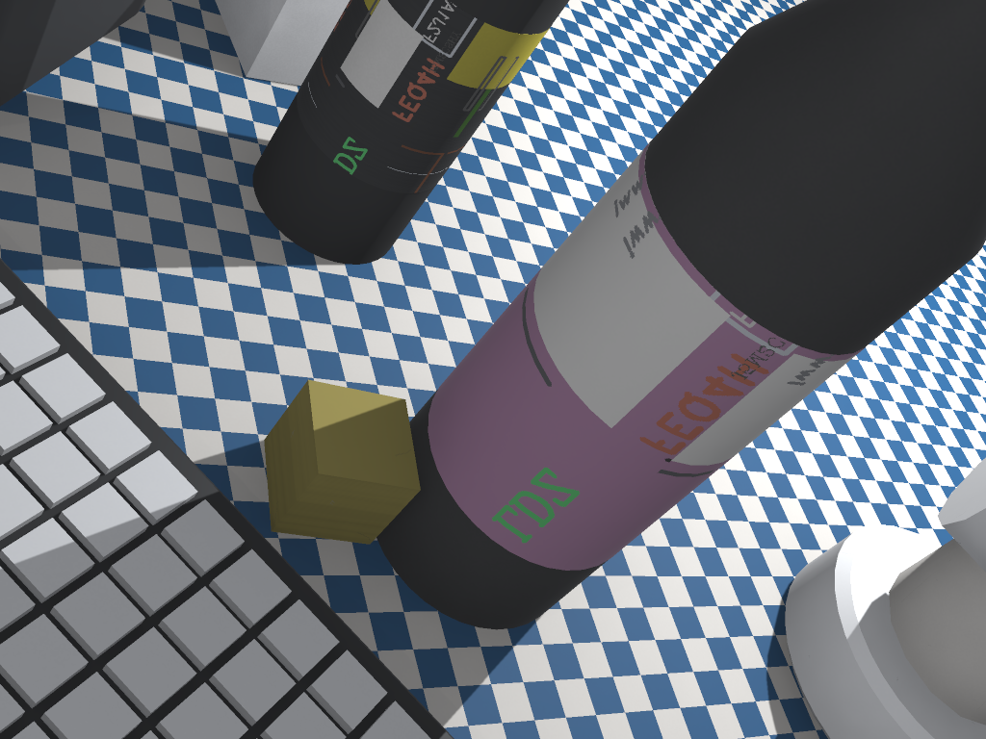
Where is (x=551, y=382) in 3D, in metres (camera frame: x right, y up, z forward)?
(0.015, -0.003, 0.316)

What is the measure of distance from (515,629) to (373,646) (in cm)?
5.4

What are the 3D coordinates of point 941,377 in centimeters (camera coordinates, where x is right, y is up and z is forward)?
(24.4, -0.4, 65.3)

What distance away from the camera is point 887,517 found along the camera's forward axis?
1.779ft

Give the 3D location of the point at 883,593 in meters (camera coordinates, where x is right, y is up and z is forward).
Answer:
(0.144, -0.083, 0.445)

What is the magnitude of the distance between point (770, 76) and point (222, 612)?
0.625ft

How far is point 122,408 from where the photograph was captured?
0.34m

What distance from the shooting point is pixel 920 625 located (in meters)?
0.43

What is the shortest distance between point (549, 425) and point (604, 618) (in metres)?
0.12

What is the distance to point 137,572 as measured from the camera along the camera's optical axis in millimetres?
308

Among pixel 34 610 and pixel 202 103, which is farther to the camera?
pixel 202 103

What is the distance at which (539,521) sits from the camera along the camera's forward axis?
1.111ft

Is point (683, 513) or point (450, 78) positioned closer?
point (450, 78)

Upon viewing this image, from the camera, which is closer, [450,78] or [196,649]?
[196,649]

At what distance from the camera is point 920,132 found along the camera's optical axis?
25.1 cm

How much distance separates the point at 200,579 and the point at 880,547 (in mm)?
267

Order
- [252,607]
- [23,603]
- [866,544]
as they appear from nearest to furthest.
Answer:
[23,603], [252,607], [866,544]

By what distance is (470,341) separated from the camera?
1.511 feet

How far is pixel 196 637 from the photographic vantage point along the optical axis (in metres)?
0.31

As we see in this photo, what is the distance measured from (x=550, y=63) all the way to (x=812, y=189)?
15.44 inches

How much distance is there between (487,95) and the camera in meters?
0.40

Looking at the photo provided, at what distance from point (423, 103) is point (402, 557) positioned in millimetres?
147

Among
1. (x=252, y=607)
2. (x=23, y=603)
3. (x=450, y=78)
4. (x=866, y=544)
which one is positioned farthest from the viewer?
(x=866, y=544)
